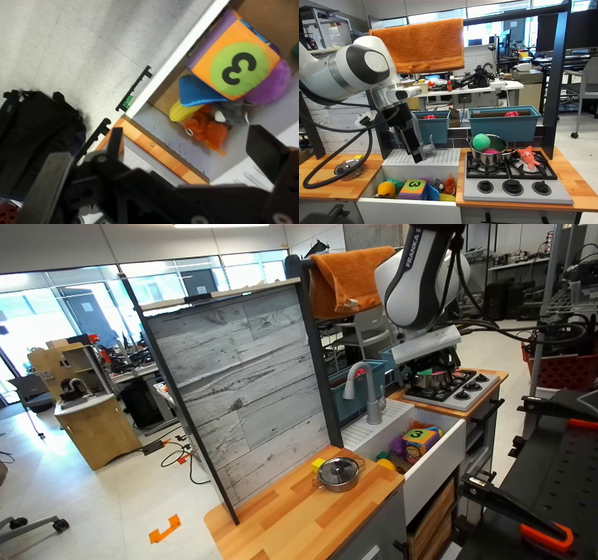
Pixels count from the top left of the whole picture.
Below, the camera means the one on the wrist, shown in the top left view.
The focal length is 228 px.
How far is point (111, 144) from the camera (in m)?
0.127
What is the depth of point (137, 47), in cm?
85.9
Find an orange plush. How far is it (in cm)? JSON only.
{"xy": [210, 131], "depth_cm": 35.4}
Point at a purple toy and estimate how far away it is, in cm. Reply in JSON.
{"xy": [274, 82], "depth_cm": 29.8}
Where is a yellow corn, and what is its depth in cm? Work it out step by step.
Pixel: (182, 112)
Endpoints: (177, 100), (190, 116)
Apparent span = √((190 − 177)² + (116 − 100)²) = 21 px
Actual span ≈ 3.5 cm
Depth = focal length × actual span ÷ apparent span = 228 × 3.5 ÷ 21 = 38.0 cm
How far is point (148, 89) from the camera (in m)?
0.316
